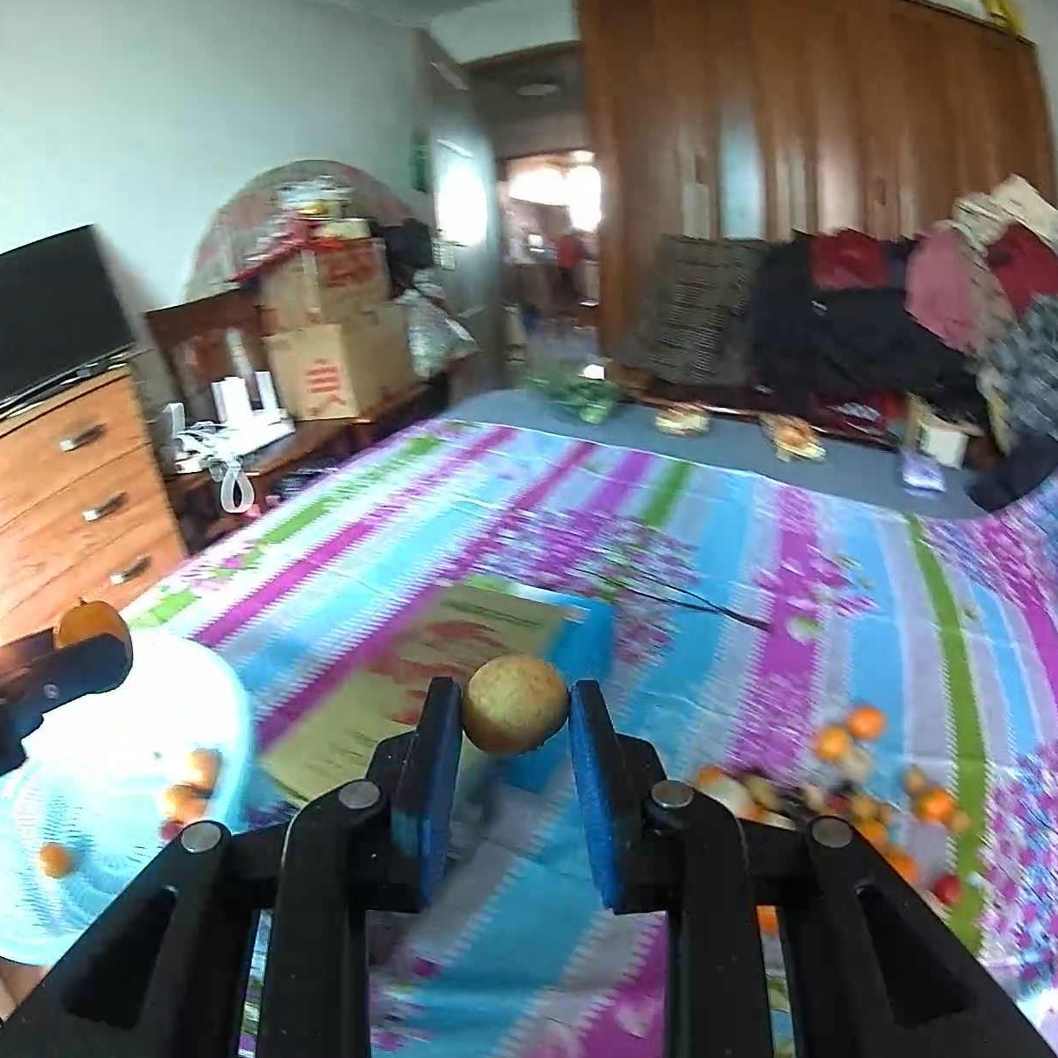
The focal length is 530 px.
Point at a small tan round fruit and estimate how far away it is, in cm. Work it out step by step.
Pixel: (518, 696)
Endpoints: (515, 654), (515, 754)
Span in the image = 754 - 654 = 100 px
Real span ≈ 2.4 cm
Depth = focal length · real span / span in the image = 530 · 2.4 / 100 = 12.7 cm
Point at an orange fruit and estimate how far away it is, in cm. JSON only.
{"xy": [863, 719], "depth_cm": 42.0}
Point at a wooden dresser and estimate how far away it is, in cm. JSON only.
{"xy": [72, 469], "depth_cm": 89.9}
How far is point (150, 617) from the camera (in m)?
0.62
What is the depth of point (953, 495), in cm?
82.7
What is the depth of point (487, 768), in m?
0.36
